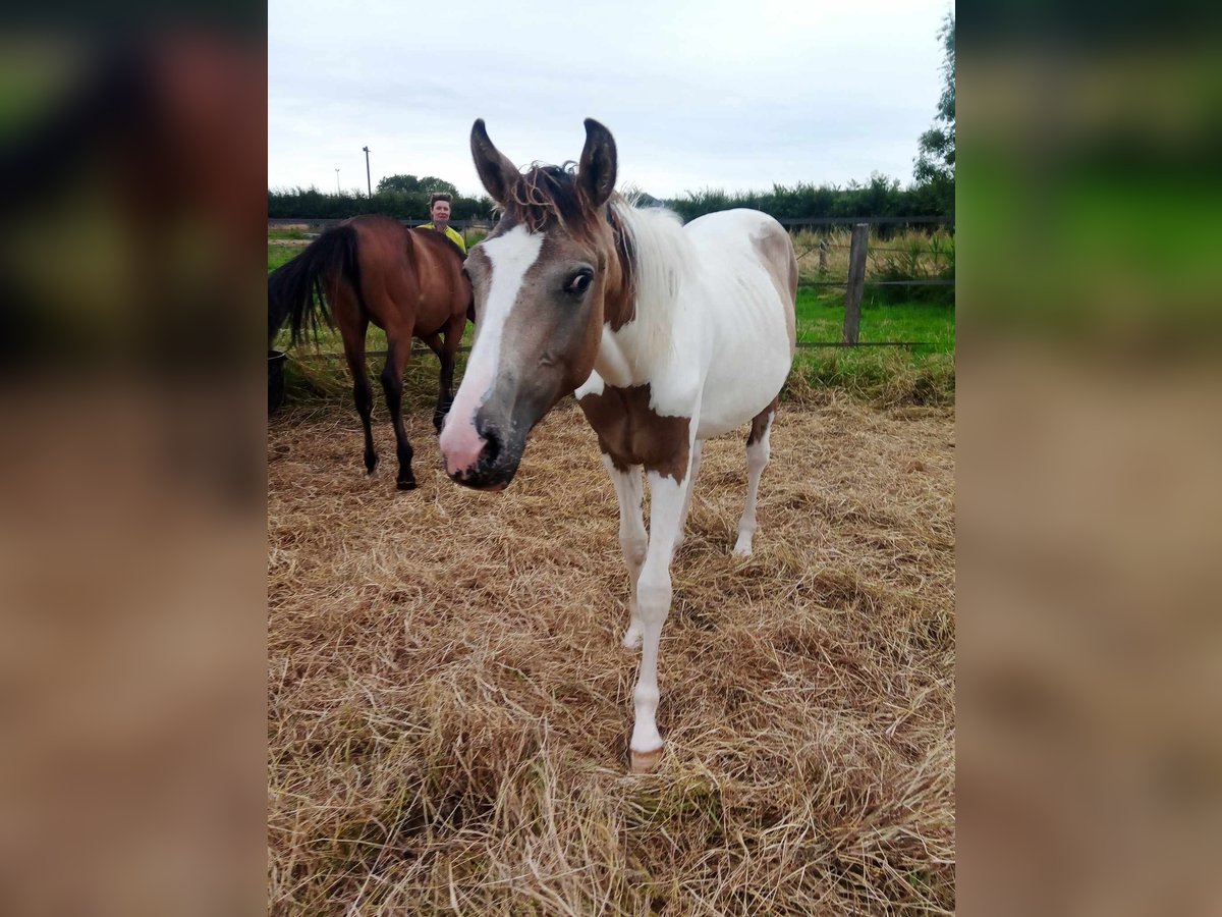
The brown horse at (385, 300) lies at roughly 3.67 m from the camera.
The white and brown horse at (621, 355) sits 1.84 m from the camera.
